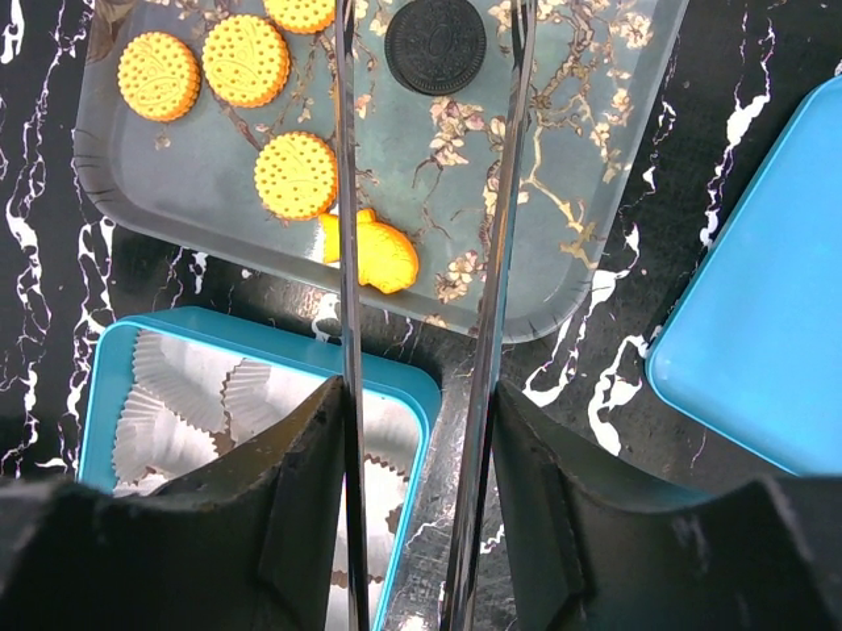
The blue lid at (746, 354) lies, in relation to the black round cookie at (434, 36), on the right side of it in the image.
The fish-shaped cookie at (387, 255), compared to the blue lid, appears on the left side in the image.
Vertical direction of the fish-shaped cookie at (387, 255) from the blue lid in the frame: up
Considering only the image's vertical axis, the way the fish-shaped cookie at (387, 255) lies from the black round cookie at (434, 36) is down.
